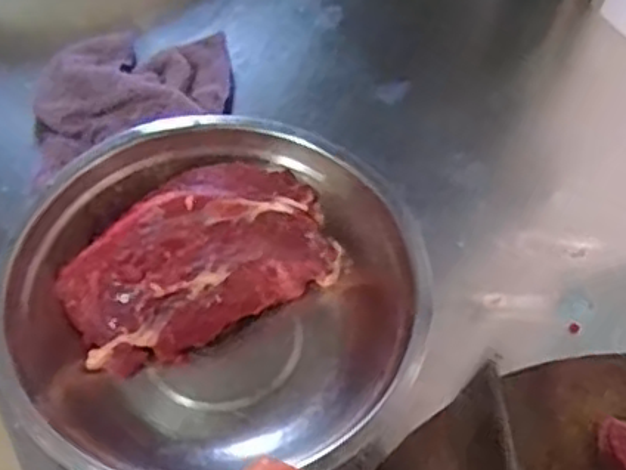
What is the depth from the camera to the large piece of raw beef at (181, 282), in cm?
55.7
